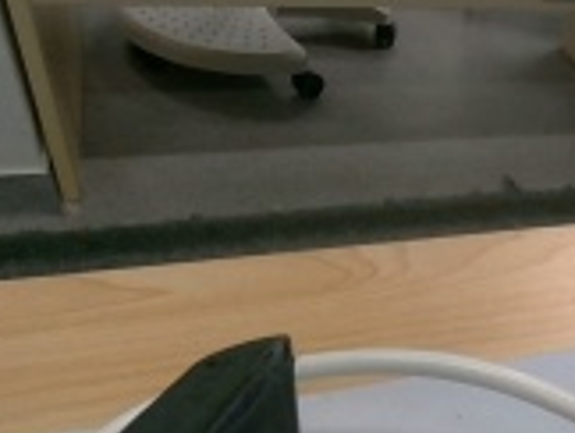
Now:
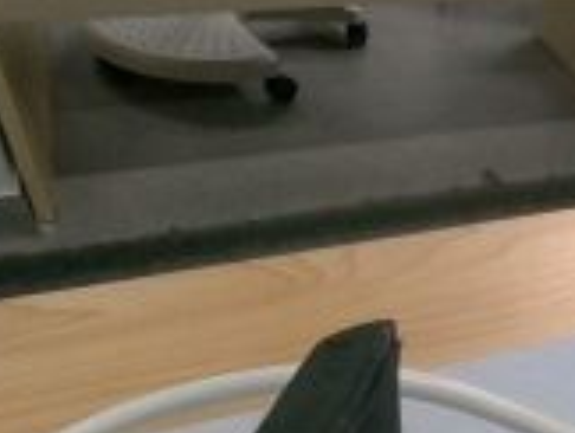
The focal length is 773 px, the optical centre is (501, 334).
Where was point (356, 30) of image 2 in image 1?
[385, 31]
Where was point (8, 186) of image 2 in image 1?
[37, 164]
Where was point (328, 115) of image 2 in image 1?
[352, 113]
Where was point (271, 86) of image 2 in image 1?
[298, 82]
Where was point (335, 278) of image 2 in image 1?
[389, 273]
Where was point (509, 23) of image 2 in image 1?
[534, 34]
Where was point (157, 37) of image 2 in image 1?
[190, 26]
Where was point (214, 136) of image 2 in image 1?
[240, 127]
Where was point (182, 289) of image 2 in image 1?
[245, 274]
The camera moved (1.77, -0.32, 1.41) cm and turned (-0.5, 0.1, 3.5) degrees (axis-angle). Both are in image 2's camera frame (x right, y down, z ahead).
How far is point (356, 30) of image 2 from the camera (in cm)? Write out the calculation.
Same point in image 1: (385, 31)
Lens distortion: small
Without the rotation = (385, 31) rotated by (0.5, -0.1, -3.5) degrees = (365, 31)
Parallax in x = 365 - 356 = 9 px, too small to triangulate
Estimated depth ≈ 187.1 cm
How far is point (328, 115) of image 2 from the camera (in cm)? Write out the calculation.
Same point in image 1: (352, 113)
Lens distortion: small
Without the rotation = (352, 113) rotated by (0.5, -0.1, -3.5) degrees = (337, 115)
Parallax in x = 337 - 328 = 9 px, too small to triangulate
Estimated depth ≈ 161.3 cm
